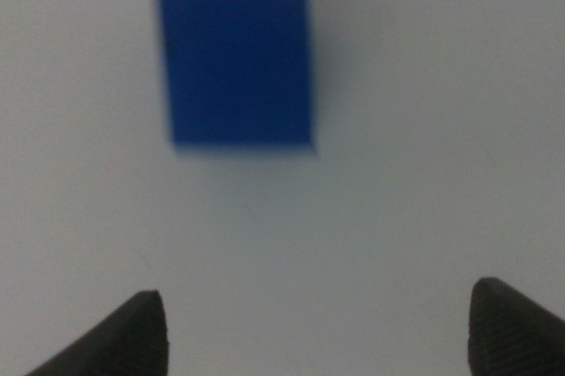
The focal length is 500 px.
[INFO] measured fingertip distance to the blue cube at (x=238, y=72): 91mm
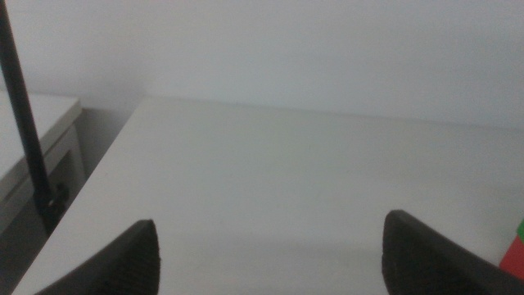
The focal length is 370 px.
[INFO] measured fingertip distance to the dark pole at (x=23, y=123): 407mm
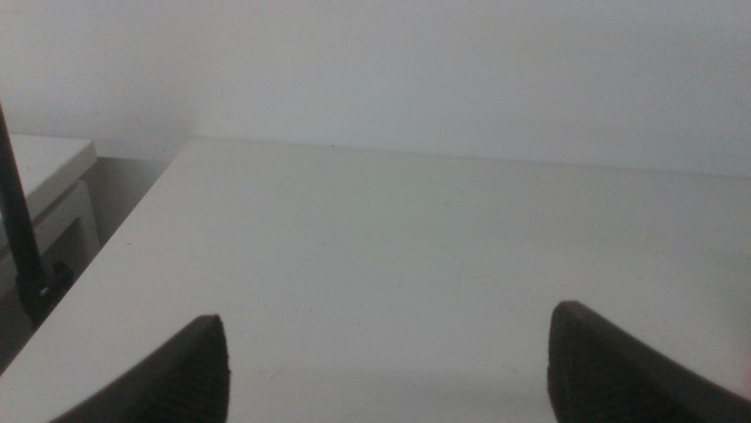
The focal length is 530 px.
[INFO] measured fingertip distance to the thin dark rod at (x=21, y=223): 389mm
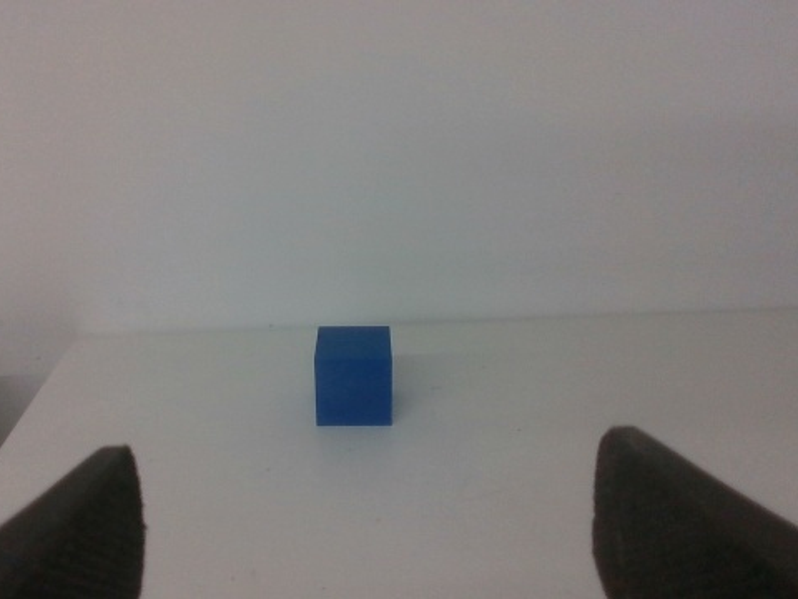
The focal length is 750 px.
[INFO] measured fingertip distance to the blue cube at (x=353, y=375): 367mm
